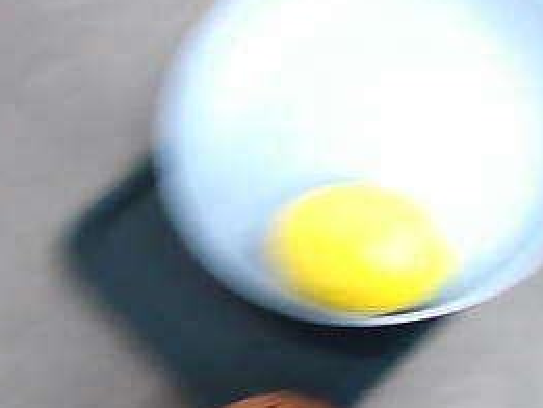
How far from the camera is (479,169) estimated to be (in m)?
0.452

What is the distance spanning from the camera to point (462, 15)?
0.490 meters

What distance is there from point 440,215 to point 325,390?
10.0 centimetres

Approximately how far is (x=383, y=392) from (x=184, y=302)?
107 mm

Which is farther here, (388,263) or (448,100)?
(448,100)

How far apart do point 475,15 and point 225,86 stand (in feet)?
0.432

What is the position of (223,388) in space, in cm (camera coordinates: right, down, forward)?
(-2.2, 8.5, 43.2)

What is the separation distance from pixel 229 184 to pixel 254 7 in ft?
0.328

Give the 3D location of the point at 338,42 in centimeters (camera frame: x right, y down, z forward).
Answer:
(3.5, -8.3, 50.2)

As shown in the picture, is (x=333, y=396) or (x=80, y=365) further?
(x=80, y=365)

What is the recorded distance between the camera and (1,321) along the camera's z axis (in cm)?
47.9

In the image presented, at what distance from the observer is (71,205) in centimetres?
50.1

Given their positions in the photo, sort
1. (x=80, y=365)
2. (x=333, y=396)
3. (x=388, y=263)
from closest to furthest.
1. (x=388, y=263)
2. (x=333, y=396)
3. (x=80, y=365)

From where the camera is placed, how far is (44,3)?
0.563m

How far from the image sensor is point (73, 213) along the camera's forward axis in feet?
1.633

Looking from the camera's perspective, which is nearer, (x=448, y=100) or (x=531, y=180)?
(x=531, y=180)

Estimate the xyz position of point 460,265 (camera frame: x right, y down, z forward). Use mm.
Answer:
(86, 28, 426)

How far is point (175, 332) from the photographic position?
0.450 metres

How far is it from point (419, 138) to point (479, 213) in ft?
0.171

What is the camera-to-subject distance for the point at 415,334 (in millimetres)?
423

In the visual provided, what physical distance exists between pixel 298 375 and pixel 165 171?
13.2 centimetres

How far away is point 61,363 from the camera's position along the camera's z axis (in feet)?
1.511

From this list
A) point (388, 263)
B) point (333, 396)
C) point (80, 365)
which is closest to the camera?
point (388, 263)
